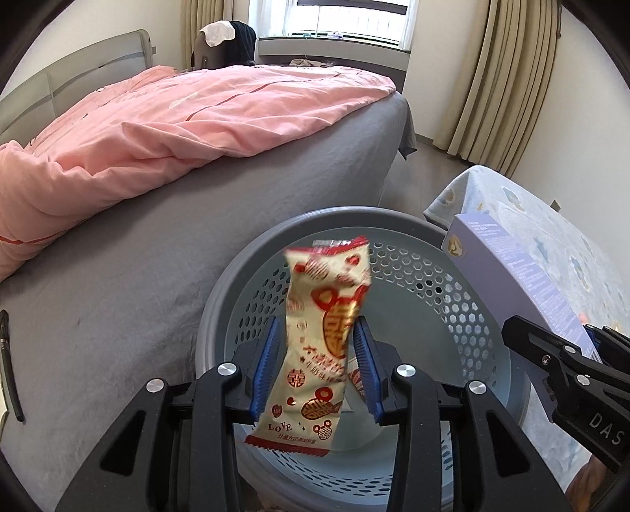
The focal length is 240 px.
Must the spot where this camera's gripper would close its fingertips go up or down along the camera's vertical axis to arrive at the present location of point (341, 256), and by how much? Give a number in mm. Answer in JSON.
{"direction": "up", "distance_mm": 41}

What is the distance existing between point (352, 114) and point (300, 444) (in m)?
0.528

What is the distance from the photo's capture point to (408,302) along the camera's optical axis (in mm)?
285

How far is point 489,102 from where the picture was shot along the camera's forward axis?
1078mm

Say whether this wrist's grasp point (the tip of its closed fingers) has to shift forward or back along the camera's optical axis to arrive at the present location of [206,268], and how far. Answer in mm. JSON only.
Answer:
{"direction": "forward", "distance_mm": 42}

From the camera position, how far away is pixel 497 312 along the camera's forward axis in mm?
113

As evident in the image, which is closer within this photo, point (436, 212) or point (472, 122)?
point (436, 212)

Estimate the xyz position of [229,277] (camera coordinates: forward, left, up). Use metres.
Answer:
(0.164, 0.062, -0.006)

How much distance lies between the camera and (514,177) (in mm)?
1330

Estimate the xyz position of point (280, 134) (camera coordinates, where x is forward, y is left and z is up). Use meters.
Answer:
(0.241, 0.041, 0.152)

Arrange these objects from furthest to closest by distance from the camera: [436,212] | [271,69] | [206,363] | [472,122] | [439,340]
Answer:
[472,122] > [436,212] > [271,69] > [439,340] > [206,363]

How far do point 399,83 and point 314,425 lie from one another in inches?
89.88

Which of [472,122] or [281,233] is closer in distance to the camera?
[281,233]

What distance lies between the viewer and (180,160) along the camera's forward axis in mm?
192

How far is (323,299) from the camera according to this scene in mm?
115

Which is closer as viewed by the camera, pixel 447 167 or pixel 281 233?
pixel 281 233

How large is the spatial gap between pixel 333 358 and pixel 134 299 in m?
0.145

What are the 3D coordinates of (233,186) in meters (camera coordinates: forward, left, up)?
(0.223, 0.083, 0.083)

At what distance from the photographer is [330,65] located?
156.4cm

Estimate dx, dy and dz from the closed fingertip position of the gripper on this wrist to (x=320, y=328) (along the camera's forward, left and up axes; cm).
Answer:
(-2.0, -0.2, 0.7)

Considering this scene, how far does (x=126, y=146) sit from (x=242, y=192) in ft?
0.417

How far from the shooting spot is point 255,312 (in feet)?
0.695

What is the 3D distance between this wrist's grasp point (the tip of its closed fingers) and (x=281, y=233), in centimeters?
9.9

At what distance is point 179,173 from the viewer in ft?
0.673

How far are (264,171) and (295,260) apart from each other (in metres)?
0.170

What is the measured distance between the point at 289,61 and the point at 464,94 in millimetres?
1587

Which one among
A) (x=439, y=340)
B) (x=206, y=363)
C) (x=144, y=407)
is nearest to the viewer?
(x=144, y=407)
